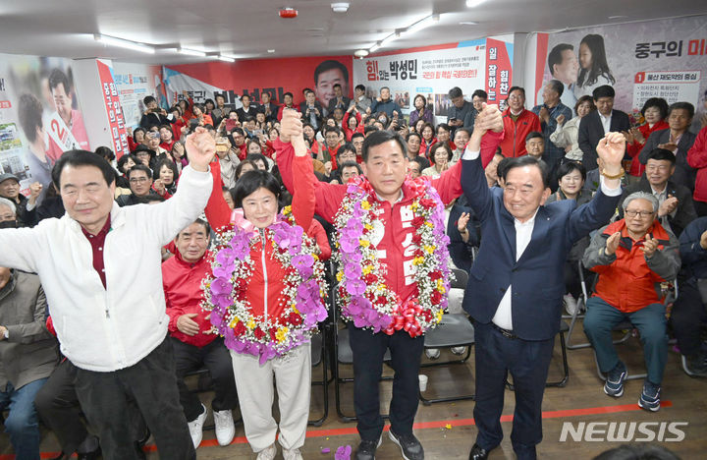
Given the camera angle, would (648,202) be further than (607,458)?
Yes

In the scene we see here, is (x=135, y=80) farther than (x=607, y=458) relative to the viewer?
Yes

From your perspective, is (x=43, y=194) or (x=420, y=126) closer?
(x=43, y=194)

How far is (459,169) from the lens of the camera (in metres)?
2.59

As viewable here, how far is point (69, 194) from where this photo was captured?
196cm

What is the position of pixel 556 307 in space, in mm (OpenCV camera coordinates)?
(1132, 430, 2449)

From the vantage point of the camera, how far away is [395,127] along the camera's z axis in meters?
9.05

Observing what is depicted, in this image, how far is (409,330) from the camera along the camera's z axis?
247 centimetres

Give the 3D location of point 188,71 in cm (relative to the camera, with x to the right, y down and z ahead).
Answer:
(-609, -584, 1614)

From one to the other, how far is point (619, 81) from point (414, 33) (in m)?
3.80

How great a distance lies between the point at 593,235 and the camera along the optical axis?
13.5 feet

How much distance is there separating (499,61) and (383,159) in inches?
332

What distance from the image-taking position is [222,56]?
13.0 m

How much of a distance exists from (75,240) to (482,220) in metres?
2.14

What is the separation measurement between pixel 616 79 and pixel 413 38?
14.0 feet

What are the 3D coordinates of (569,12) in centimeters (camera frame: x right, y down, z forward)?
(311, -314, 634)

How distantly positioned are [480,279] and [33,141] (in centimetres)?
837

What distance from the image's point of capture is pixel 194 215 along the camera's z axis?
6.93 feet

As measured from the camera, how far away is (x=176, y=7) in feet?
15.7

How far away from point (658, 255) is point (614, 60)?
5470mm

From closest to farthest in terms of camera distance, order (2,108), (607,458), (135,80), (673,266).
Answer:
(607,458)
(673,266)
(2,108)
(135,80)

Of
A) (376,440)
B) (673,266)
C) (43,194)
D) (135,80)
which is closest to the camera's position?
(376,440)

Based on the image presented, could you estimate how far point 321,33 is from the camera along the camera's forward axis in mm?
8492
